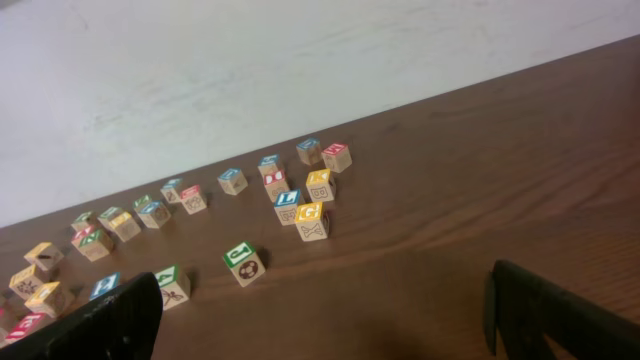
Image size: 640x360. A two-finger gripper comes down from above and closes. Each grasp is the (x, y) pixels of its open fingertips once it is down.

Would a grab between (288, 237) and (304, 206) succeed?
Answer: No

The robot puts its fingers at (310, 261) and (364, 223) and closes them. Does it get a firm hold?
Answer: No

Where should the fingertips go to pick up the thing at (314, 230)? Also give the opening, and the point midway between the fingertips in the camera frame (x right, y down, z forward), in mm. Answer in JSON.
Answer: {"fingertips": [[287, 240], [343, 215]], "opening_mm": 70, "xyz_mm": [-1, 56, 369]}

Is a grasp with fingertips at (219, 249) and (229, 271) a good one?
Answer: No

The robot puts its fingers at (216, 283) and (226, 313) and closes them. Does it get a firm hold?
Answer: No

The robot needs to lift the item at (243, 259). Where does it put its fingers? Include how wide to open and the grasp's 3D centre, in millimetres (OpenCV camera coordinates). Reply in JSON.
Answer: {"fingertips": [[226, 272], [270, 259]], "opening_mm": 51, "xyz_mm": [-74, 94, 350]}

